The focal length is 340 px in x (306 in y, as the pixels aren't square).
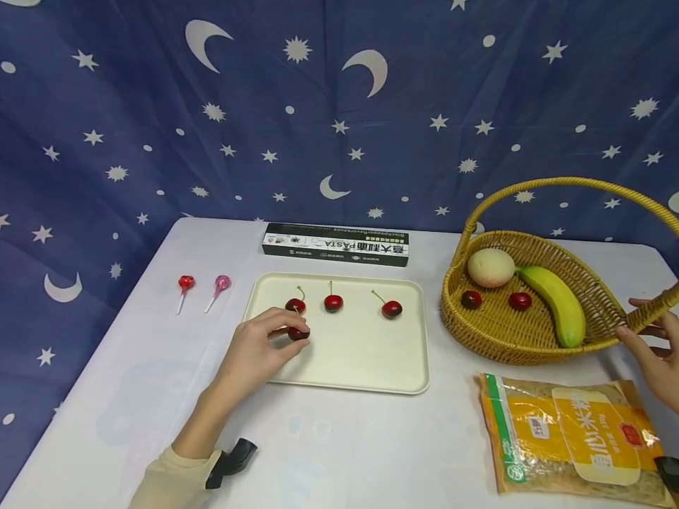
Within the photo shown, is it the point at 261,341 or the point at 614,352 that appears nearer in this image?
the point at 261,341

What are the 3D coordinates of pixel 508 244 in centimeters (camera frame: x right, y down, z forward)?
(31.1, -2.0, 62.8)

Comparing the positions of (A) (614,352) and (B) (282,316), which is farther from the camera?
(A) (614,352)

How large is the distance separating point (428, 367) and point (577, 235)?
0.480m

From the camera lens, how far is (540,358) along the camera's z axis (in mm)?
479

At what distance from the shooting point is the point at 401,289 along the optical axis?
61.4cm

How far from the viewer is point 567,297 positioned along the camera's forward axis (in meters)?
0.550

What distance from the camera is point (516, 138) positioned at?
546mm

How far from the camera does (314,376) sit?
0.509 meters

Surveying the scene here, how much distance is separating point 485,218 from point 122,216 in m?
0.702

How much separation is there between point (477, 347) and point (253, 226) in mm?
496

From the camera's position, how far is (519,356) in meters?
0.483

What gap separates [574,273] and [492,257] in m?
0.142

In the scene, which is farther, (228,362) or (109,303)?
(109,303)

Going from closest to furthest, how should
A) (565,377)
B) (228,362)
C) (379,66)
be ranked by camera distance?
(228,362) → (379,66) → (565,377)

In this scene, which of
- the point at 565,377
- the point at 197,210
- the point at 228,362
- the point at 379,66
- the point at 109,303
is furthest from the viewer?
the point at 197,210

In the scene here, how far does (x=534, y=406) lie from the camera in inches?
17.92

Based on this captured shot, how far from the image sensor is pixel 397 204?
679 millimetres

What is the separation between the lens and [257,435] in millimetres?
459

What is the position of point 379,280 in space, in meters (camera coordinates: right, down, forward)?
(0.073, 0.054, 0.624)

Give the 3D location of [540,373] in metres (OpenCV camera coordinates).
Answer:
(0.304, 0.201, 0.518)

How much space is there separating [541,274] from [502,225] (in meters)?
0.143

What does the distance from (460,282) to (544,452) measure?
298 mm
